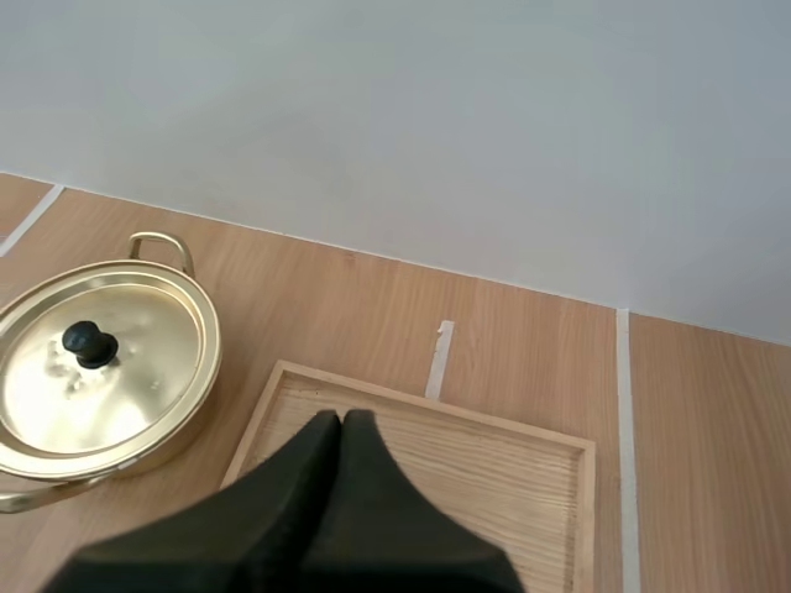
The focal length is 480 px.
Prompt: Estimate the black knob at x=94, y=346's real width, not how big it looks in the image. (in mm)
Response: 23 mm

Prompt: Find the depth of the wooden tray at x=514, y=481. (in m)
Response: 0.363 m

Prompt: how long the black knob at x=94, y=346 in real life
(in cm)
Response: 3.3 cm

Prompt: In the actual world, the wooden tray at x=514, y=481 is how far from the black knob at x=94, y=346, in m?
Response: 0.313 m

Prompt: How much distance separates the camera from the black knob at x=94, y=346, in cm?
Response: 31.6 cm

